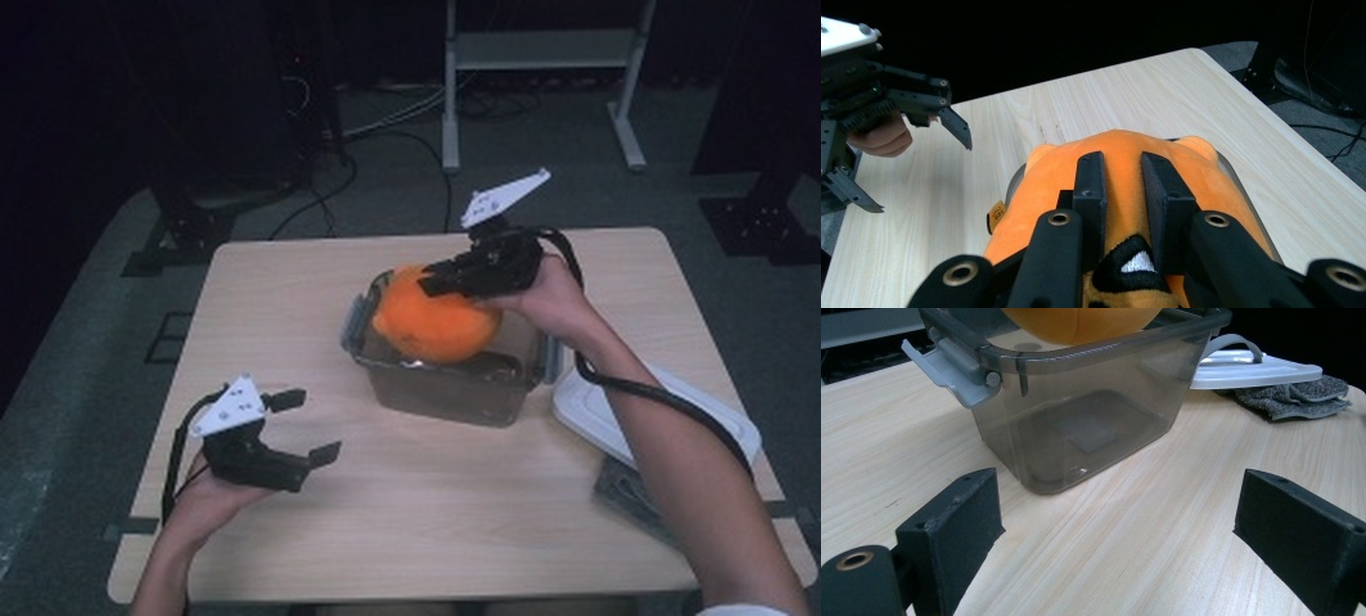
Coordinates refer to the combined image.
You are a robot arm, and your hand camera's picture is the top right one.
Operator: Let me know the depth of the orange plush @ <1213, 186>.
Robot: Looks like 3.8 in.
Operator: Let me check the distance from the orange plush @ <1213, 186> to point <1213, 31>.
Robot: Around 57.6 in.
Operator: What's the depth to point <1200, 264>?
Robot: It's about 2.4 in away.
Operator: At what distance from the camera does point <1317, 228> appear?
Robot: That's 11.9 in.
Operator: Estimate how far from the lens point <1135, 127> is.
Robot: Around 16.4 in.
